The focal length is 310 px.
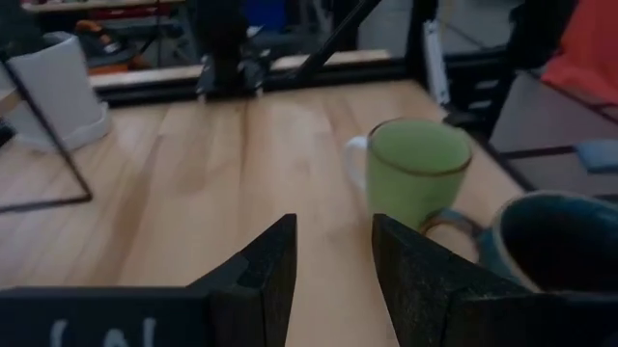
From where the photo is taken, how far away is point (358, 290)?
0.28 meters

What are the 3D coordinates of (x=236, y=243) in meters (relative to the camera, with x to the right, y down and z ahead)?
(-0.079, 0.070, 0.327)

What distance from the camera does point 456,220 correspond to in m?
0.20

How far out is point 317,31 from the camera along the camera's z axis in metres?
2.65

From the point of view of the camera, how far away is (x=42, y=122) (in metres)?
0.32

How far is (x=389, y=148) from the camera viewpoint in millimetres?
304

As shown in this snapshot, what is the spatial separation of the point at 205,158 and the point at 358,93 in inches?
12.06

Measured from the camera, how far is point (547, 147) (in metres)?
2.02

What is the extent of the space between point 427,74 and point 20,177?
66.4cm

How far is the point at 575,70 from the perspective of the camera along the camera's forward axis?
2.64 m

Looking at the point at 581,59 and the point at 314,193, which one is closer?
the point at 314,193

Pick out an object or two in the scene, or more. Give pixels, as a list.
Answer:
- green mug [417, 169]

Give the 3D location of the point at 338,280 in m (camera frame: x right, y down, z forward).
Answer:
(0.025, 0.096, 0.290)

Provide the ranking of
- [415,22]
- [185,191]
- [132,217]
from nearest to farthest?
[132,217]
[185,191]
[415,22]

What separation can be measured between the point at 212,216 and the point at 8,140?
42.1 cm

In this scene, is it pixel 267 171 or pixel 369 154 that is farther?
pixel 267 171

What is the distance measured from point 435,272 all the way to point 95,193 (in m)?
0.45

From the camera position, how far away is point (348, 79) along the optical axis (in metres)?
0.62
